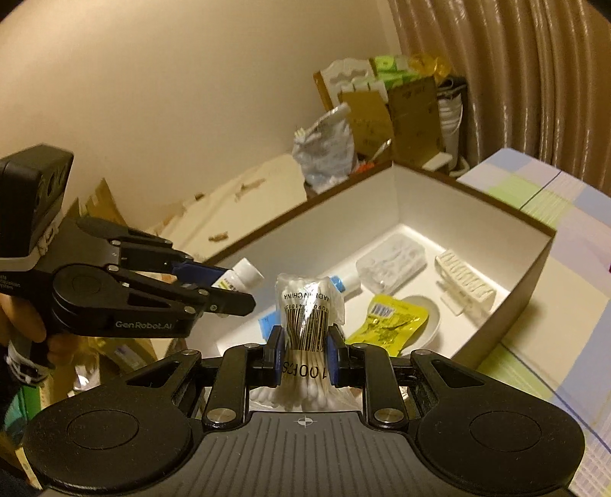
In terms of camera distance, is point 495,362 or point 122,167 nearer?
point 495,362

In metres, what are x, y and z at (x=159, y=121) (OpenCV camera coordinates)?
(-0.750, -0.731, 1.173)

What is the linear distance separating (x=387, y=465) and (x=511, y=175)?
0.591m

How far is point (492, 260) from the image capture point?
28.1cm

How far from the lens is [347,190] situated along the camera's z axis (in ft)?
1.153

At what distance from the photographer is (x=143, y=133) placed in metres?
1.165

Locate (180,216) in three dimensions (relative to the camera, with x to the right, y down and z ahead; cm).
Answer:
(-66.7, -24.9, 138.8)

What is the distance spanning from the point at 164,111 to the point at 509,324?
1.561 meters

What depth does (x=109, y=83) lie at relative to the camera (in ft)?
3.082

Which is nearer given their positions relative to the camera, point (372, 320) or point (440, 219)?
point (372, 320)

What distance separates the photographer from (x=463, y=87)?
1095 millimetres

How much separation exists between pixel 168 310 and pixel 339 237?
27.8 cm

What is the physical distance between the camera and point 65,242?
139mm

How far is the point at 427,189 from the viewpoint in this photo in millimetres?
327

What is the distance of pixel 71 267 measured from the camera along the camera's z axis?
0.121 metres

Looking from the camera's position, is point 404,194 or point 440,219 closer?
point 440,219

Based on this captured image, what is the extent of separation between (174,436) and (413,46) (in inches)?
78.79

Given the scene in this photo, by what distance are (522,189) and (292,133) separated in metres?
1.394

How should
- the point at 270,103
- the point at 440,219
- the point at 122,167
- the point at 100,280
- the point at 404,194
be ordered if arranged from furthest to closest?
the point at 270,103
the point at 122,167
the point at 404,194
the point at 440,219
the point at 100,280

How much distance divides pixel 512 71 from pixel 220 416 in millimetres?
1599

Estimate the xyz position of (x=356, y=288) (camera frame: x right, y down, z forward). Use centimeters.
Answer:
(6.5, 3.2, 35.5)

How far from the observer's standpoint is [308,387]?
0.389ft

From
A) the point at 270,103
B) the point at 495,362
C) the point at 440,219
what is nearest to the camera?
the point at 495,362
